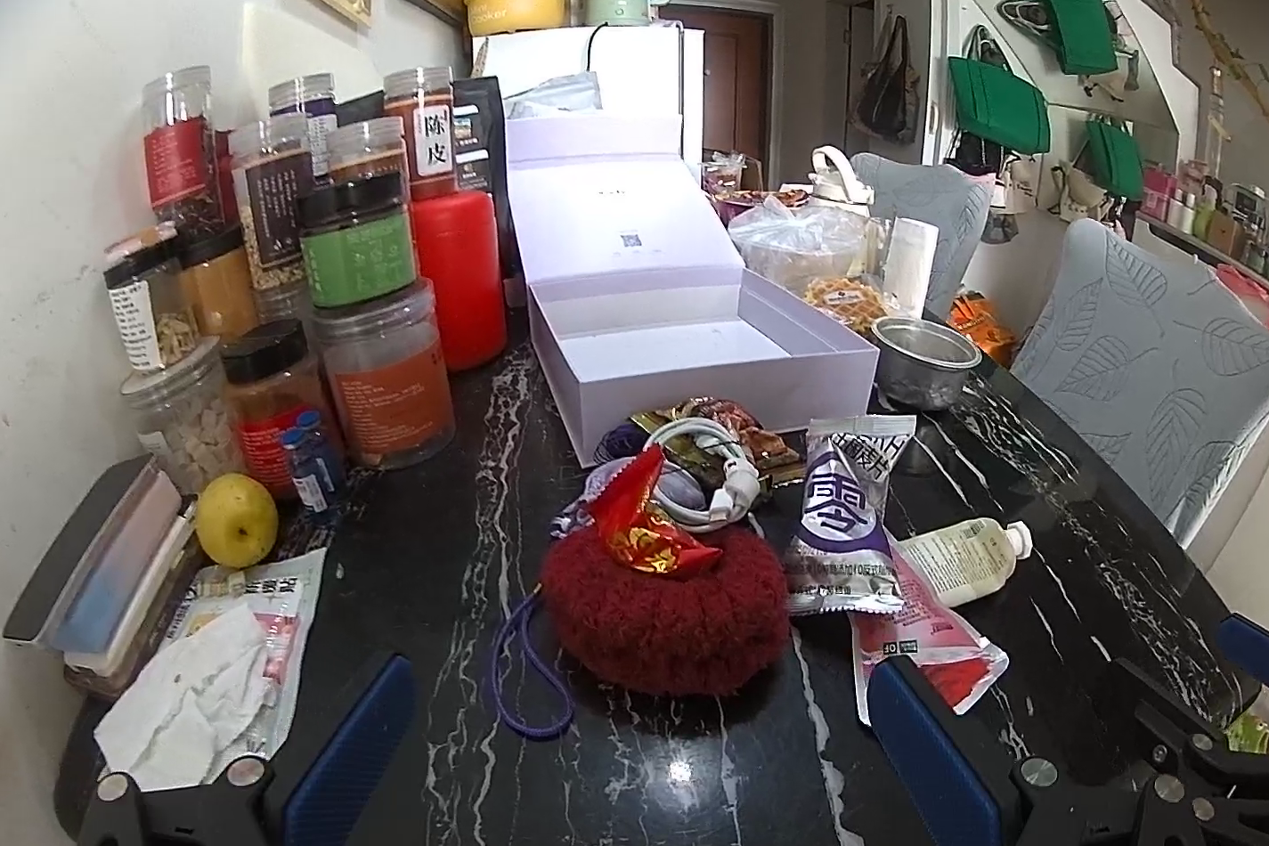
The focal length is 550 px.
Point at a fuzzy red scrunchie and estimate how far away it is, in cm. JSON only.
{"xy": [641, 630], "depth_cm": 19.2}
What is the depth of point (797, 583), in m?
0.241
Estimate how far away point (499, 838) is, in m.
0.165
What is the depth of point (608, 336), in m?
0.505
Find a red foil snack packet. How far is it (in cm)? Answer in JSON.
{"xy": [641, 538], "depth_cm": 20.9}
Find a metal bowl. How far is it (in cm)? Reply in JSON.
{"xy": [923, 361], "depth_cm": 36.5}
